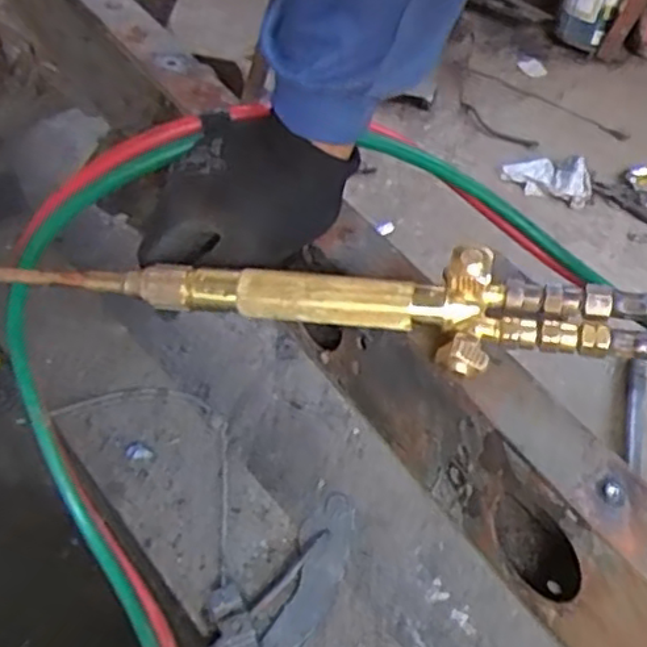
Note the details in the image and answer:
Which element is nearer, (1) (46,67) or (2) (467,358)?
(2) (467,358)

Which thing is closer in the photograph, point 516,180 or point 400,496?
point 400,496

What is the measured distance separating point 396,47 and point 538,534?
29.4 cm

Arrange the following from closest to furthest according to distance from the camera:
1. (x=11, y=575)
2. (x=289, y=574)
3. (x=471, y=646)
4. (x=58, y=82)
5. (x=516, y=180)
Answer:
(x=289, y=574)
(x=471, y=646)
(x=58, y=82)
(x=11, y=575)
(x=516, y=180)

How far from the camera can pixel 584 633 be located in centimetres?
38.1

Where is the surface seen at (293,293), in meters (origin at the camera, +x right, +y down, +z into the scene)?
(-0.016, -0.016, 0.430)

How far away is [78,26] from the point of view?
0.858m

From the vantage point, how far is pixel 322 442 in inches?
45.63

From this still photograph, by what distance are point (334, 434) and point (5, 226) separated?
21.98 inches

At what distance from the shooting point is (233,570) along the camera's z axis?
727 mm

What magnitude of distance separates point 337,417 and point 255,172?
767 mm

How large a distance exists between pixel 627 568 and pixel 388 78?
283mm

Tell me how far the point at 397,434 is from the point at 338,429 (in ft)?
2.300

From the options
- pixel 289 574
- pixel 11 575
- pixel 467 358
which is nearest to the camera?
pixel 467 358

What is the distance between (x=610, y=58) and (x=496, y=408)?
6.697 ft

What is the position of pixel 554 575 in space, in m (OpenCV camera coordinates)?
(0.137, 0.149, 0.434)

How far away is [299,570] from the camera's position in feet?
2.352

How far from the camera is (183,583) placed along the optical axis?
0.729m

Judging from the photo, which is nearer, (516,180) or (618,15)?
(516,180)

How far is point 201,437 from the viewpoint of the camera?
0.839m

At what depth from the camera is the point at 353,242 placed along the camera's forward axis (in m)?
0.485

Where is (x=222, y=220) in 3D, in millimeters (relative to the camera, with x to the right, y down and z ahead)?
(-57, -60, 450)

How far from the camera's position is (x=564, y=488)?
364 millimetres
